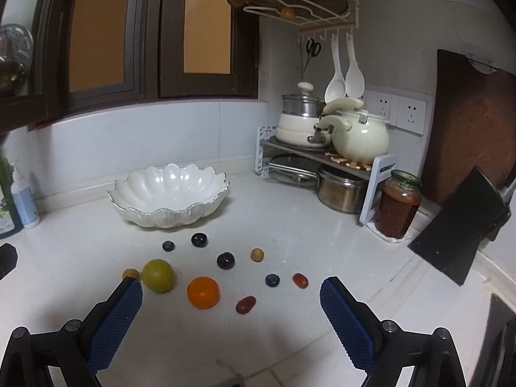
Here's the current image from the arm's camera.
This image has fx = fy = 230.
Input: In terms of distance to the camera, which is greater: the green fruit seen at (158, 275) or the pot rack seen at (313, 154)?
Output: pot rack
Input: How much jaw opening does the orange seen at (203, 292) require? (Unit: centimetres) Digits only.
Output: 4.5
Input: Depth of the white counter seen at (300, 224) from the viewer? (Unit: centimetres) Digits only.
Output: 48.5
